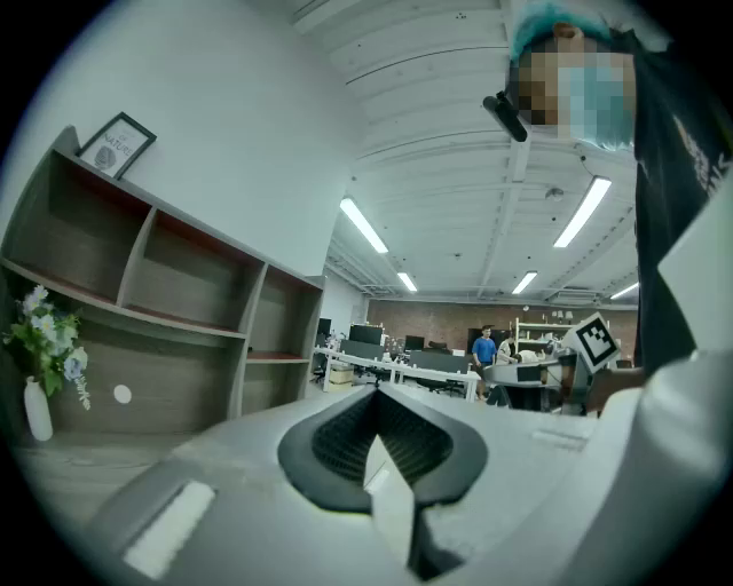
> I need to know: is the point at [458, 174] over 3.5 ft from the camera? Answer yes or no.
yes
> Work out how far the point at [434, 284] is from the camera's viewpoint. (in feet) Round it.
15 ft
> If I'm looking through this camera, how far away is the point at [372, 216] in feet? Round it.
8 ft
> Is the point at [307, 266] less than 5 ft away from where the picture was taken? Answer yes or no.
yes
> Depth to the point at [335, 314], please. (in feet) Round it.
16 ft
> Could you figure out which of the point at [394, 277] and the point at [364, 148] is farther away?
the point at [394, 277]
